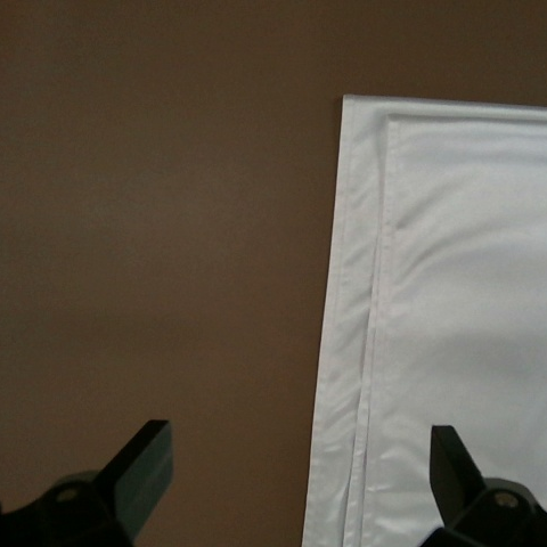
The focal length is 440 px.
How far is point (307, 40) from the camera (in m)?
0.39
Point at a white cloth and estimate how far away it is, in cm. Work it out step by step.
Position in the image: (520, 316)
Endpoints: (496, 107), (496, 474)
Size in pixels = 474 - 107 = 367 px
Real size ≈ 34.5 cm
Depth = focal length × real size / size in pixels = 440 × 34.5 / 367 = 41.4 cm
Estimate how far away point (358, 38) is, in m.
0.39
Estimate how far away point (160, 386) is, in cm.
42.7
